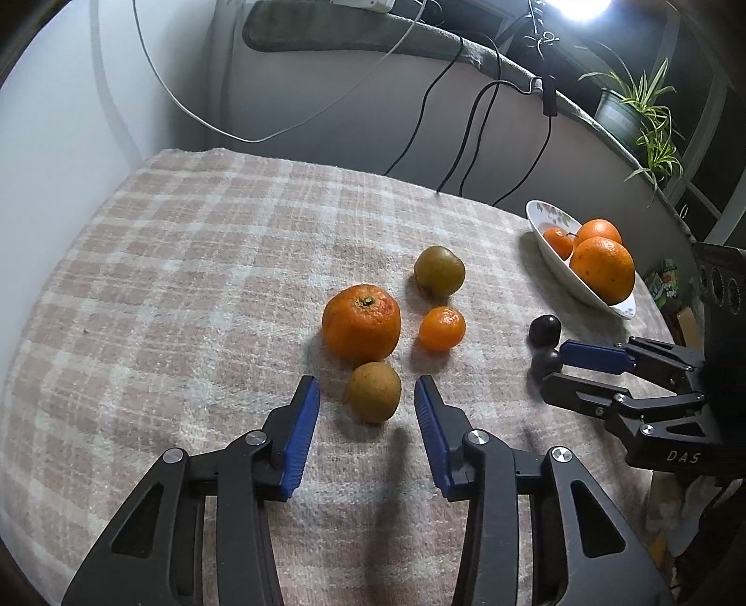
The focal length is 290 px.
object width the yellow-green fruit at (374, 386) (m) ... 0.023
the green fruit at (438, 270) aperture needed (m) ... 0.032
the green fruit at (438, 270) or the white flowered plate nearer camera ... green fruit
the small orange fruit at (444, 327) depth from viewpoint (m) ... 0.146
